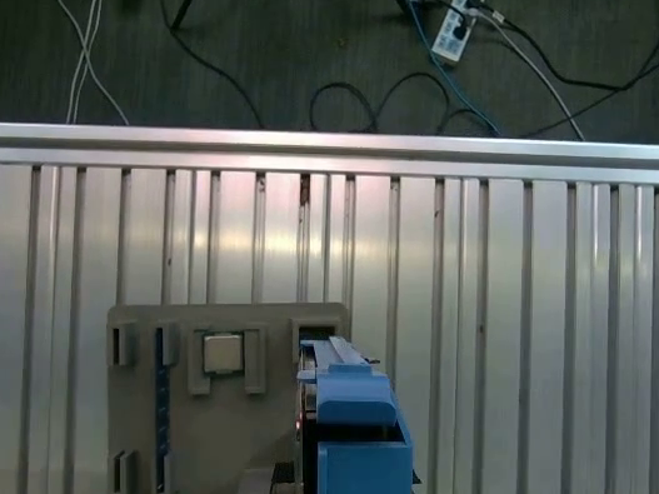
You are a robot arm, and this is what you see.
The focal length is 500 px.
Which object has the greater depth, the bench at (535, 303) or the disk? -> The bench.
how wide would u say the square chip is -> Roughly 3.3 centimetres.
